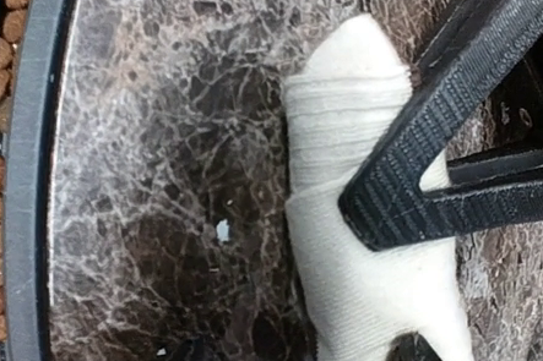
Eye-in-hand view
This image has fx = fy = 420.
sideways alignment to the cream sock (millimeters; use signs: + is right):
+14
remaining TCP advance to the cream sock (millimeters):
14
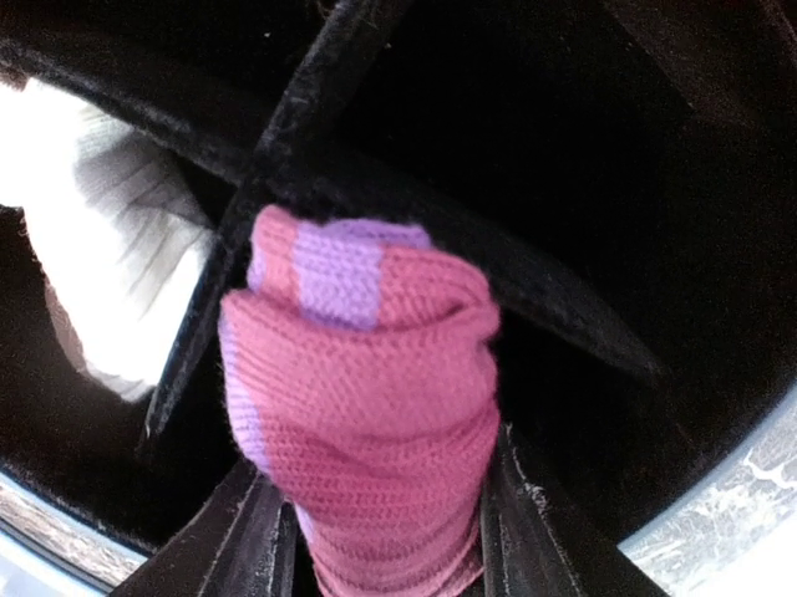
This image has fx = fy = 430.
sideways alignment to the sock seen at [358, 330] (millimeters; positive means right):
-5
